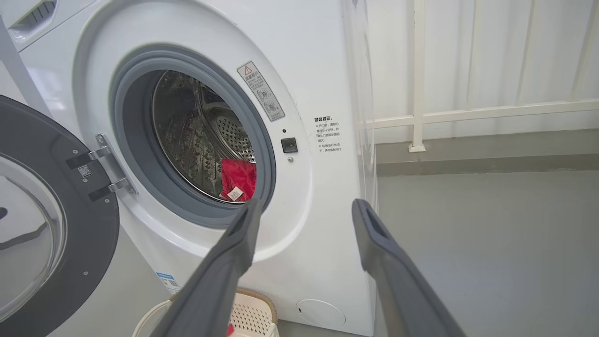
In this image, the white railing at (416, 93) is behind the surface at (477, 295) by roughly 42 centimeters.
Measured from the camera, the closer of the cream basket at (253, 309) and the white washing machine at (327, 187) is the white washing machine.
Checking the surface at (151, 159) against the surface at (403, 224), the one with less depth is the surface at (151, 159).
The distance from the camera to the surface at (77, 179) is 40 centimeters.
The camera depth at the surface at (386, 194) is 91 centimeters.
The camera sees the surface at (283, 225) at a depth of 40 centimeters.
The white washing machine at (327, 187) and the white railing at (416, 93) are 81 centimeters apart.
The camera sees the surface at (222, 75) at a depth of 31 centimeters.
